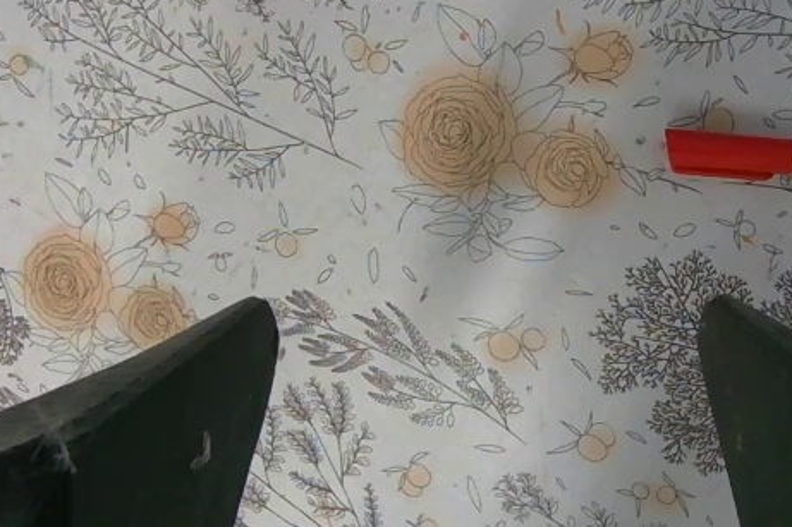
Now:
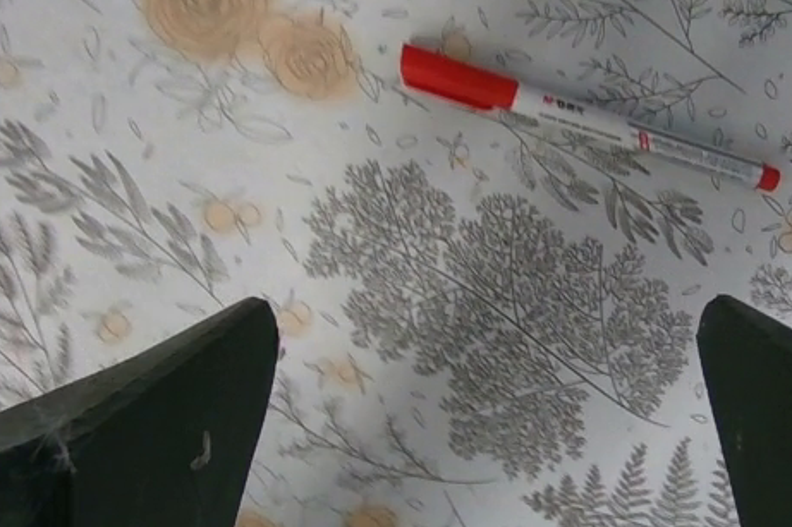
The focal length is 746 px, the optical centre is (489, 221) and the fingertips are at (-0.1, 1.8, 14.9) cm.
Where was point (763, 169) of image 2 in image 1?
out of view
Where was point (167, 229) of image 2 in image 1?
[454, 368]
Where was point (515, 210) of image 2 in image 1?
out of view
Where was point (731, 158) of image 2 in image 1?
out of view
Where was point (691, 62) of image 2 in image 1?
out of view
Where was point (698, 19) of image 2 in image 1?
out of view
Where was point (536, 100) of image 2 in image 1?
out of view
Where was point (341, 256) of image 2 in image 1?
[636, 366]
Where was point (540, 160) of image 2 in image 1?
out of view
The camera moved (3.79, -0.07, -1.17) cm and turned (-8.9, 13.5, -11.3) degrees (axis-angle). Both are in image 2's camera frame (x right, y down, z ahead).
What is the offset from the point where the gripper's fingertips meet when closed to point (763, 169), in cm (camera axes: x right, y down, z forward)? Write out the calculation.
Same point in image 1: out of view, so can't triangulate
Depth ~ 26.5 cm
Right of the camera = (x - centre x) * depth / focal length = (763 - 489) * 26.5 / 746 = 9.7 cm
Down from the camera = (y - centre y) * depth / focal length = (169 - 221) * 26.5 / 746 = -1.8 cm
Offset = (right, down, depth) - fingertips = (9.7, -1.8, 26.5) - (-0.1, 1.8, 14.9) = (9.8, -3.6, 11.6) cm
Is that point where the fingertips would close? no
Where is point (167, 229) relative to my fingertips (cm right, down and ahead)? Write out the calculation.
Same point in image 1: (454, 368)
Lens distortion: small
Corrected for the turn = (454, 368) rotated by (8.9, -13.5, 11.3) degrees = (258, 227)
Parallax in x = 258 - 167 = 91 px
Pixels from centre = 258 - 489 = -231 px
Depth = (focal length * move right - pixels from centre * move ahead) / parallax = (746 * 3.79 - (-231) * (-1.17)) / 91 = (2827.34 - 270.27) / 91 = 2557.07 / 91 = 28.1 cm
Right of the camera = (x - centre x) * depth / focal length = (167 - 489) * 28.1 / 746 = -12.1 cm
Down from the camera = (y - centre y) * depth / focal length = (229 - 221) * 28.1 / 746 = 0.3 cm
Offset = (right, down, depth) - fingertips = (-12.1, 0.3, 28.1) - (-0.1, 1.8, 14.9) = (-12.0, -1.5, 13.2) cm
Is that point where the fingertips would close? no
